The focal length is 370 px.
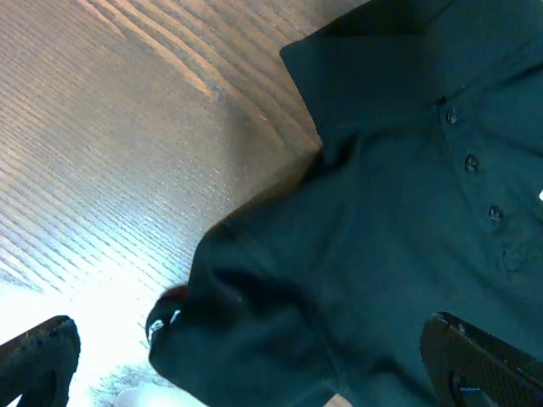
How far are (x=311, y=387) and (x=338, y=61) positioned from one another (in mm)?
238

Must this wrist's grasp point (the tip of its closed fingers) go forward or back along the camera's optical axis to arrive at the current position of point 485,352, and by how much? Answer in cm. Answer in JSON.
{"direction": "back", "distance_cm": 1.9}

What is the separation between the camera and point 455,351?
8.3 centimetres

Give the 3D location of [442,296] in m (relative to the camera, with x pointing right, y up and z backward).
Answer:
(0.124, -0.068, -0.272)

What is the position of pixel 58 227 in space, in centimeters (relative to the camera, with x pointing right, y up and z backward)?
(-14.9, -1.7, -24.8)

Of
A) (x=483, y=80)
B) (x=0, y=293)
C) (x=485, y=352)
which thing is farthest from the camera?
(x=483, y=80)

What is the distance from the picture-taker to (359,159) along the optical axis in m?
0.27

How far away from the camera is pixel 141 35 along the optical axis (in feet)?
0.83

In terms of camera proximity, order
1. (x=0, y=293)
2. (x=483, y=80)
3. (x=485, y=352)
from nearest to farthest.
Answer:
(x=485, y=352)
(x=0, y=293)
(x=483, y=80)

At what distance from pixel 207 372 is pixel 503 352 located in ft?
0.72

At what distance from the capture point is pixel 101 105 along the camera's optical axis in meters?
0.25

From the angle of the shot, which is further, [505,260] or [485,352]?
[505,260]

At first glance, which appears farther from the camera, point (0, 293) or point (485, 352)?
point (0, 293)

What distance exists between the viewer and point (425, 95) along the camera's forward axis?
0.27 m

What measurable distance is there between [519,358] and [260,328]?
201 mm

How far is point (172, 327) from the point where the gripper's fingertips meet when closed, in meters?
0.18

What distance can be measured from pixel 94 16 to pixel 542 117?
327 millimetres

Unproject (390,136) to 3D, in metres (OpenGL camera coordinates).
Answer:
(0.088, 0.050, -0.277)

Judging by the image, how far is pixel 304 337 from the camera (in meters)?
0.27

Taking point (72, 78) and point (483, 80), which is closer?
point (72, 78)

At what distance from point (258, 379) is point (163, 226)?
0.419ft

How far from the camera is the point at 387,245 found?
0.27 metres

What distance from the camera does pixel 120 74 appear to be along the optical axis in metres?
0.25

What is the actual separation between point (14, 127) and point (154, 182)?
0.334ft

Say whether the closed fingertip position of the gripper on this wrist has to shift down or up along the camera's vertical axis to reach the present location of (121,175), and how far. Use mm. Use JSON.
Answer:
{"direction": "up", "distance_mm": 53}

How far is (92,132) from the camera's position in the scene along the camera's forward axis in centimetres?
25.0

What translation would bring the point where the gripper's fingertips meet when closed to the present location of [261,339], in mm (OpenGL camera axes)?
(-1, -62, -163)
